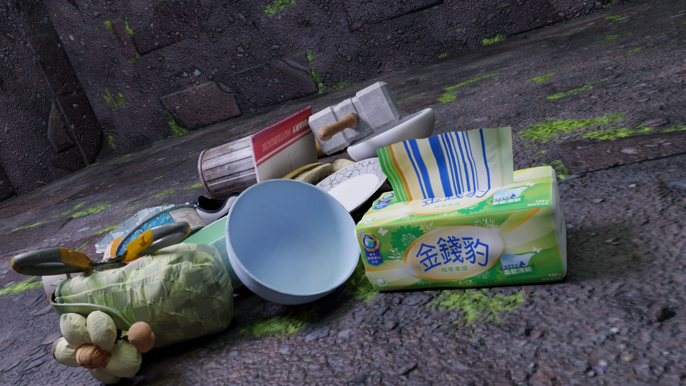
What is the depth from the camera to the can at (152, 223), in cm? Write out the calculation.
Edges: (116, 249), (207, 223)
Actual span parallel to the image plane ≈ 13.9 cm
Span in the image = sqrt((207 - 116)^2 + (249 - 223)^2) = 95 px
Focal length ≈ 490 px
Depth = focal length * actual span / span in the image = 490 * 13.9 / 95 = 71.7 cm
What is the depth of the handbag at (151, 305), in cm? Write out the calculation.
Edges: (52, 345), (232, 288)
Actual span parallel to the image plane ≈ 19.8 cm
Span in the image = sqrt((232 - 52)^2 + (345 - 288)^2) = 189 px
Depth = focal length * actual span / span in the image = 490 * 19.8 / 189 = 51.3 cm
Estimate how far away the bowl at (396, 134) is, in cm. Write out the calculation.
Edges: (348, 154), (435, 118)
Actual span parallel to the image plane ≈ 17.8 cm
Span in the image = sqrt((435 - 348)^2 + (154 - 118)^2) = 94 px
Depth = focal length * actual span / span in the image = 490 * 17.8 / 94 = 92.8 cm
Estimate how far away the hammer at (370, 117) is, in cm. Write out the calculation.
Edges: (314, 136), (393, 96)
Actual span parallel to the image plane ≈ 15.3 cm
Span in the image = sqrt((393 - 314)^2 + (136 - 96)^2) = 89 px
Depth = focal length * actual span / span in the image = 490 * 15.3 / 89 = 84.2 cm
